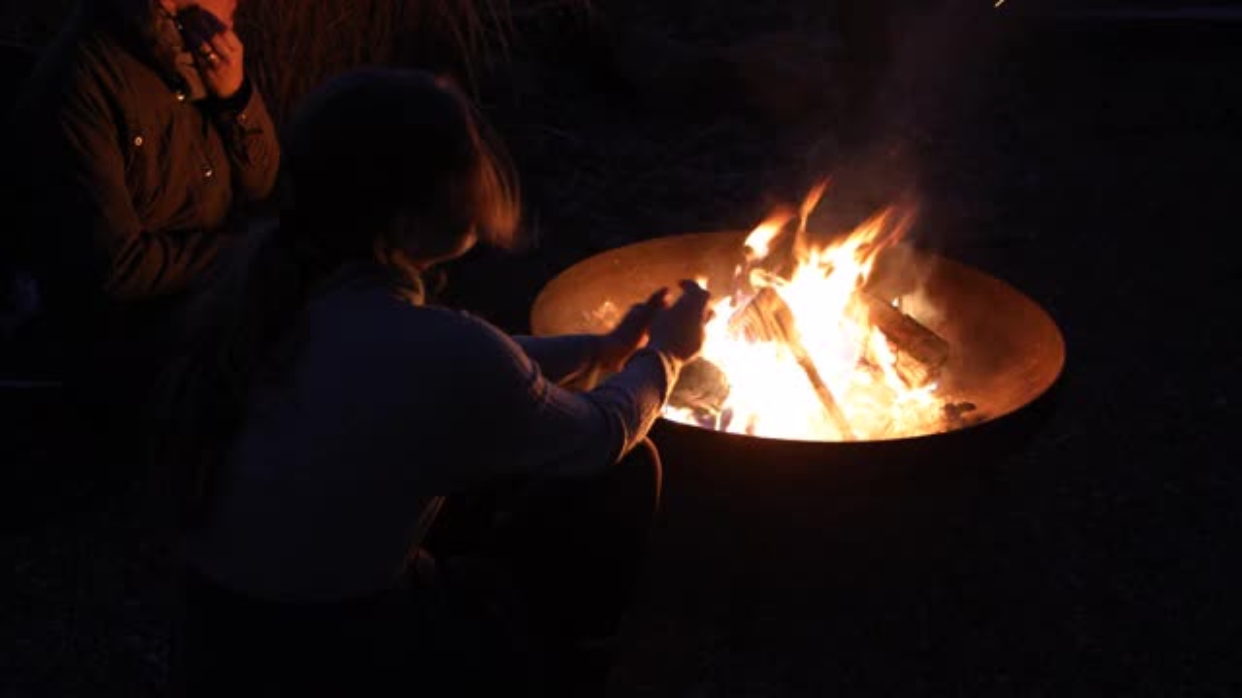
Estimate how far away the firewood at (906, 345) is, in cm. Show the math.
Edges: (867, 293), (919, 387)
True size: about 30.8 cm
Size in pixels = sqrt((919 - 867)^2 + (387 - 293)^2) = 107 px
Focal length: about 1200 px
Depth = focal length * true size / size in pixels = 1200 * 30.8 / 107 = 345.4 cm
